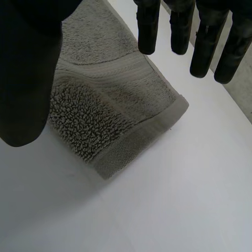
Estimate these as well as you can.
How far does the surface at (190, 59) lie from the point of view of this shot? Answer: Roughly 49.3 centimetres
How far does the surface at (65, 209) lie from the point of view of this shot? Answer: Roughly 14.0 centimetres
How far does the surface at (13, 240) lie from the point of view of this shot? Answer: Roughly 11.5 centimetres
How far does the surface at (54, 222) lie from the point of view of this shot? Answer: Roughly 13.2 centimetres
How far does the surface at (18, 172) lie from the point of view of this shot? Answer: Roughly 13.4 centimetres
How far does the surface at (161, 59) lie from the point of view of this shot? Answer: Roughly 38.1 centimetres
